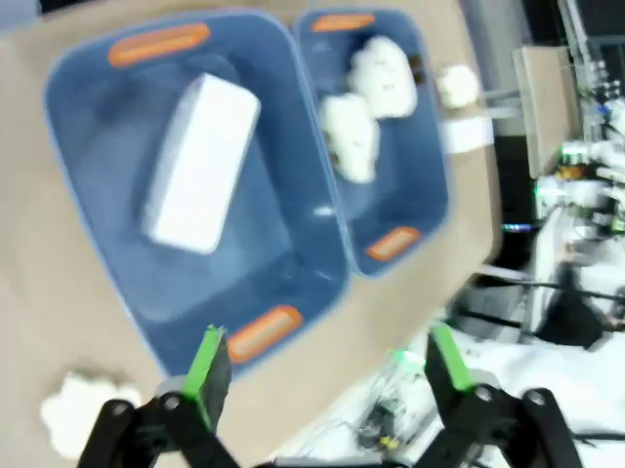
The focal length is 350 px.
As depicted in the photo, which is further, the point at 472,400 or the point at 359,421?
the point at 359,421

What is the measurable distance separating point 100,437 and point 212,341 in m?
0.058

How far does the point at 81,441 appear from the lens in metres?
0.232

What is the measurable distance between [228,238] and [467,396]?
11.58 inches

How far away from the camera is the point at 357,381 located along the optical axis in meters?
0.528

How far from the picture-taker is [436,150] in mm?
434

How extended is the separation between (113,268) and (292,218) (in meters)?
0.187

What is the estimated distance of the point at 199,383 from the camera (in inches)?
4.13

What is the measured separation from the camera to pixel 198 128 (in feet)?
0.775

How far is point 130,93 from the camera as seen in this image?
0.873 ft

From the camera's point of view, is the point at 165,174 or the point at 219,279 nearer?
the point at 165,174

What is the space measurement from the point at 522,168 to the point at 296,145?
5.826ft

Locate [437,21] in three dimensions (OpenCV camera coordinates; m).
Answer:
(0.236, -0.412, 0.554)

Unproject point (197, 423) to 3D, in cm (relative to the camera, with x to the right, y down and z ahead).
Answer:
(-3.2, 5.2, 8.7)

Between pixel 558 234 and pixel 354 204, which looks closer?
pixel 354 204

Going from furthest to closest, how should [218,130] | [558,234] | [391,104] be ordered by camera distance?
[558,234] > [391,104] > [218,130]

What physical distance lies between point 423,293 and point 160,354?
46.9 centimetres

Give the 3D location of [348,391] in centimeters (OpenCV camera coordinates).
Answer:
(5.6, 23.7, 51.6)

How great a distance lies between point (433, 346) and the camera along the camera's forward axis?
0.405ft

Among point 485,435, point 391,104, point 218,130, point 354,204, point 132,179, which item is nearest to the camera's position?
point 485,435

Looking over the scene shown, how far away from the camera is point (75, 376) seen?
0.255m

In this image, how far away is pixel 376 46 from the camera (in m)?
0.387

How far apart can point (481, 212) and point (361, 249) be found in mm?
466
